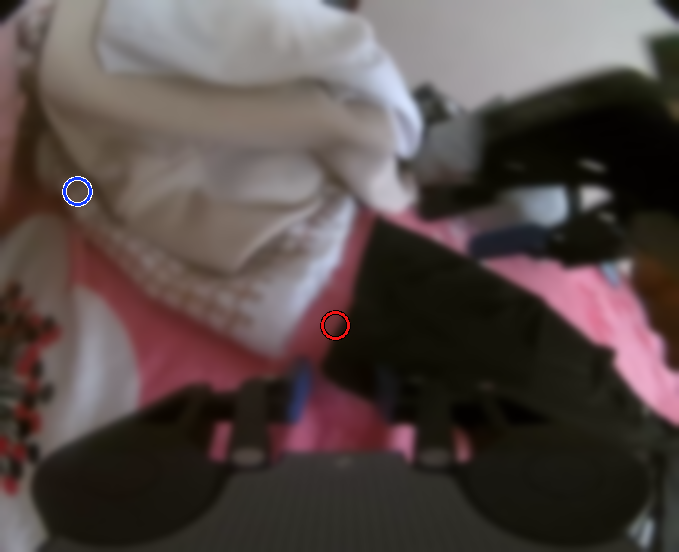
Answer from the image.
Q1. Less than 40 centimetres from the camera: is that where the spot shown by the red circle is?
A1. yes

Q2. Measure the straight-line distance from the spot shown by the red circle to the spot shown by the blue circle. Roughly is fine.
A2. 20 centimetres

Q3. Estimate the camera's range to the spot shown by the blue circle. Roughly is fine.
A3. 15 centimetres

